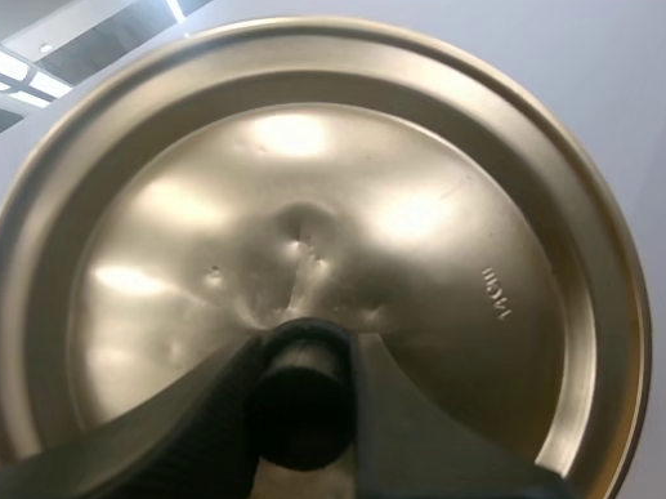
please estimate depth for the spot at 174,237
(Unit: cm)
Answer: 16.5
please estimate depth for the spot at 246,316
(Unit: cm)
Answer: 16.2
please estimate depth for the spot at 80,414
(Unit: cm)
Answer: 16.7
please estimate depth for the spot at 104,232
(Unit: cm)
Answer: 16.6
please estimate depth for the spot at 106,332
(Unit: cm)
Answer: 16.7
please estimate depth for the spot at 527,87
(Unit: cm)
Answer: 50.3
